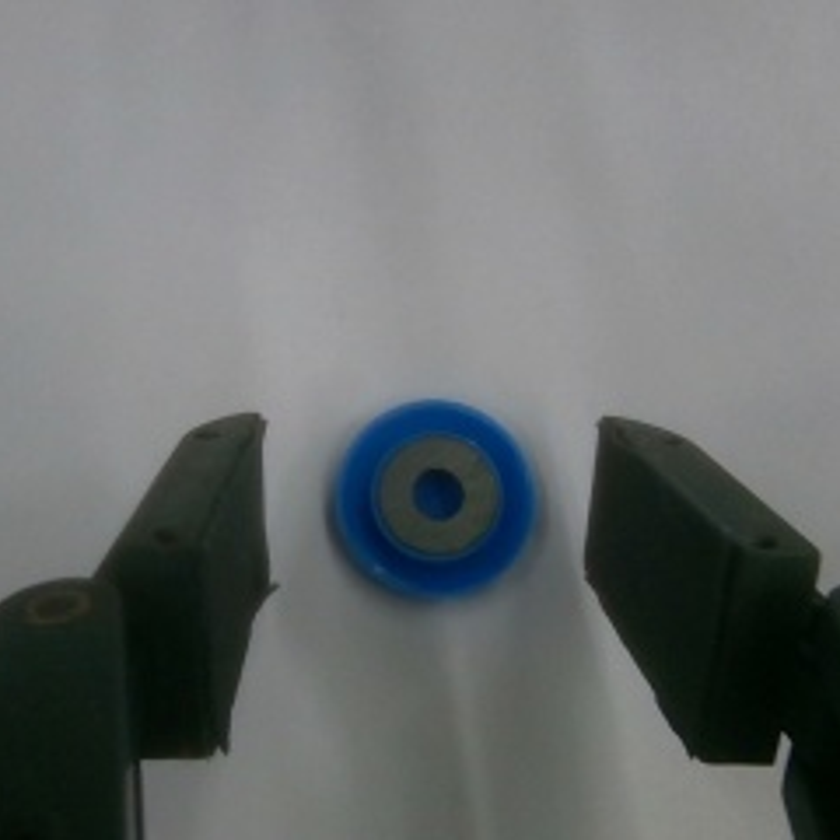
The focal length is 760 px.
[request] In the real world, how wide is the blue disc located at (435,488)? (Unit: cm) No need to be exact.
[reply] 3 centimeters.
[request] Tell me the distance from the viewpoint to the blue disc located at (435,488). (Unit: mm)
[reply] 116 millimeters.
